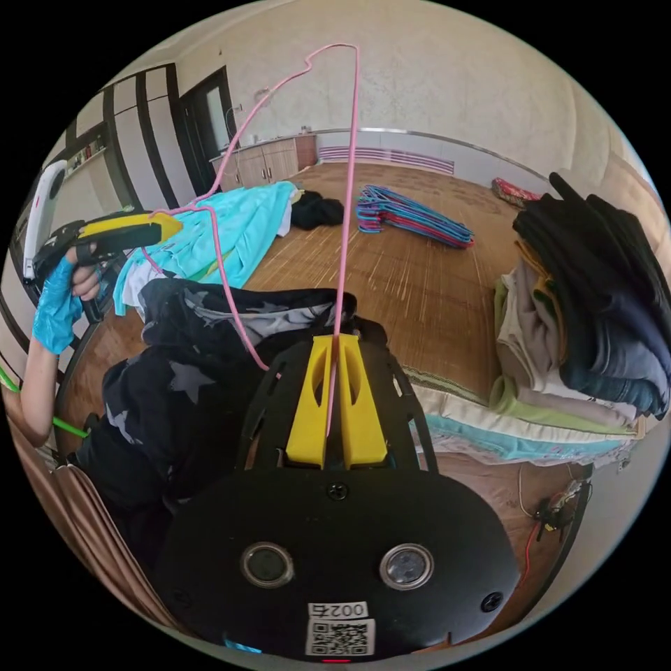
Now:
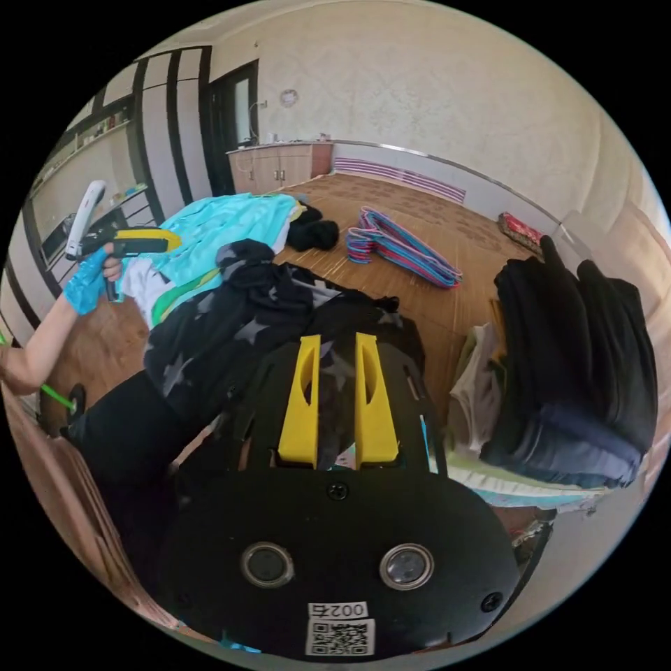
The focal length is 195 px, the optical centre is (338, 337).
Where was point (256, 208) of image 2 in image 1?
[255, 195]
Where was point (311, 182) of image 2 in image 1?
[300, 174]
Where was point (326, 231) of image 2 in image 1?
[331, 206]
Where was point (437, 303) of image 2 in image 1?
[457, 261]
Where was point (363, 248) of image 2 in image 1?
[373, 216]
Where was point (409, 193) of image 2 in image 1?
[400, 171]
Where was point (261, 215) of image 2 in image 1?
[262, 200]
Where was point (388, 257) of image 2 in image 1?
[399, 224]
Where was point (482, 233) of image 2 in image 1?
[480, 198]
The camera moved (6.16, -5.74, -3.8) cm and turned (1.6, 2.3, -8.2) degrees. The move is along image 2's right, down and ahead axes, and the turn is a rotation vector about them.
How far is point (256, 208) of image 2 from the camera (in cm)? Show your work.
In image 1: (255, 195)
Lens distortion: too large to triangulate
Depth by eye ≈ 65.5 cm
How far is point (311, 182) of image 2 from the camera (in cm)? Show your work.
In image 1: (300, 174)
Lens distortion: too large to triangulate
Depth by eye ≈ 151.4 cm
